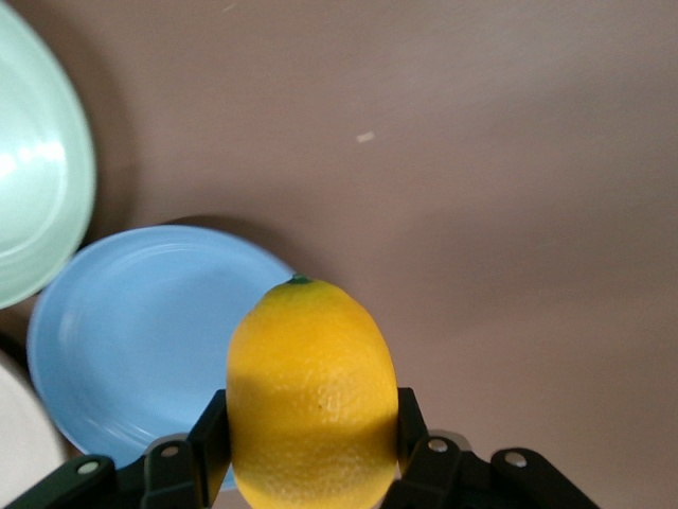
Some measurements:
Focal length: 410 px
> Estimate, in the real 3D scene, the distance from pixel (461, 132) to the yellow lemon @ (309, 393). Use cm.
19.5 cm.
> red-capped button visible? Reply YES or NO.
NO.
